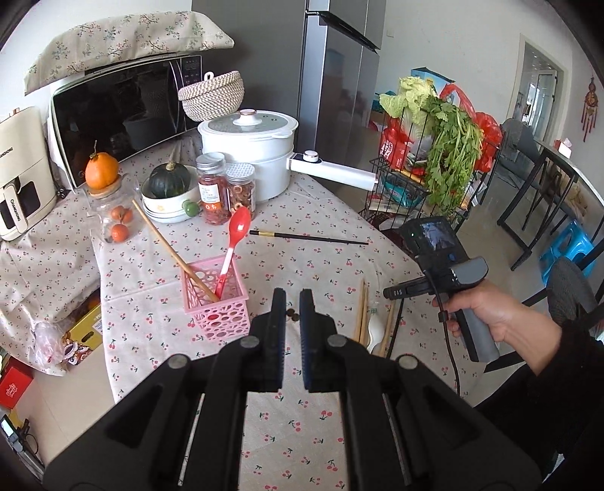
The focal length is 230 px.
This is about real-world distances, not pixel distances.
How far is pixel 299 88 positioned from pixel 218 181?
43.2 centimetres

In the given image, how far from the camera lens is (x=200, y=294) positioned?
296 mm

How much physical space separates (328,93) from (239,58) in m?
0.349

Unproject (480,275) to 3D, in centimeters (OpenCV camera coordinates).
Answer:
(22.0, 4.5, 20.1)

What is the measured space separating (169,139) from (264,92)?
34.9cm

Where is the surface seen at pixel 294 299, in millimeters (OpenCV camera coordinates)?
(4, 100, 370)

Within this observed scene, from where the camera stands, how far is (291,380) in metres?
0.270

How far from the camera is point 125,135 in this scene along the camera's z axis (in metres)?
0.440

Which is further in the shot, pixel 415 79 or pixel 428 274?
pixel 415 79

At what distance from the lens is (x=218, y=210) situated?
0.464 metres

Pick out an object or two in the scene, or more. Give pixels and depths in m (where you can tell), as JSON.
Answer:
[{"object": "microwave", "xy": [120, 110], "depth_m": 0.388}, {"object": "red spoon", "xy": [235, 241], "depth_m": 0.292}, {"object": "air fryer", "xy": [19, 178]}, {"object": "white spoon", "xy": [375, 329], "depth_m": 0.312}, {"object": "squash", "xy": [170, 189], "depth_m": 0.443}, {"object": "pink basket", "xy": [215, 299]}]

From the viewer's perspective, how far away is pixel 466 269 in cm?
20.8

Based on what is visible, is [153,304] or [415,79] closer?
[153,304]

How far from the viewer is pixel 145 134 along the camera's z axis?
49.3 centimetres

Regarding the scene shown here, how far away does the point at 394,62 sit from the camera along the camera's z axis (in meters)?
1.962

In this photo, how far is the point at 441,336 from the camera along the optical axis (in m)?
0.305

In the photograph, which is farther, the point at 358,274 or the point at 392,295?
the point at 358,274

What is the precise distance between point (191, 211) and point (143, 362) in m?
0.290
